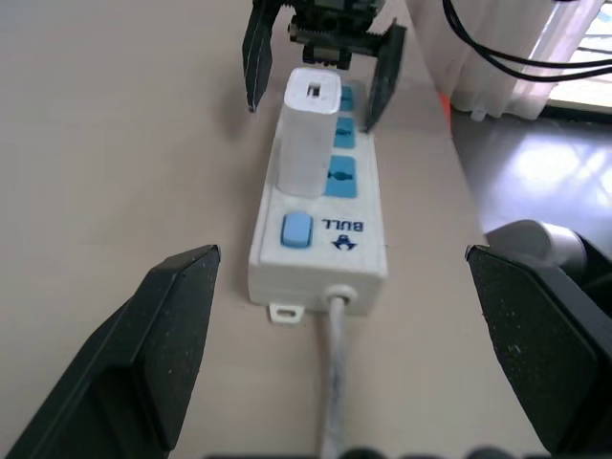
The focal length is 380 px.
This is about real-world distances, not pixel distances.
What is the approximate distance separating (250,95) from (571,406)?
8.47 inches

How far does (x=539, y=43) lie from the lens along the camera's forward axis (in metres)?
1.316

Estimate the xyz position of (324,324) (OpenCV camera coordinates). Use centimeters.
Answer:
(0.8, 4.2, 17.2)

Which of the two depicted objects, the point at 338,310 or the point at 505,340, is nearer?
the point at 505,340

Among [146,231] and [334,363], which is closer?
[334,363]

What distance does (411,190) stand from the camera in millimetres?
238

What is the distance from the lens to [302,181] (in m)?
0.168

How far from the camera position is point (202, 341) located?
88 mm

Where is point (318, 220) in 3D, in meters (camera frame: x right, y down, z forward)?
(0.005, -0.005, 0.166)

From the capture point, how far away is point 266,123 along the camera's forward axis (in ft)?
0.878

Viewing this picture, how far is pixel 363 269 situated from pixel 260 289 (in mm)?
46

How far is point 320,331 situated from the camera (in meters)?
0.170

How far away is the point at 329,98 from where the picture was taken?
150 millimetres

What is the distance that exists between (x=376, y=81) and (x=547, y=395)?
18.8 cm

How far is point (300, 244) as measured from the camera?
15.5 centimetres

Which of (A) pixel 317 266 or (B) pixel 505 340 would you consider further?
(A) pixel 317 266

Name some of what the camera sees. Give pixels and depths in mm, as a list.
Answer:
- white charger (311, 129): 149 mm
- power strip (320, 234): 162 mm

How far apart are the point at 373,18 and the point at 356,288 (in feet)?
0.557
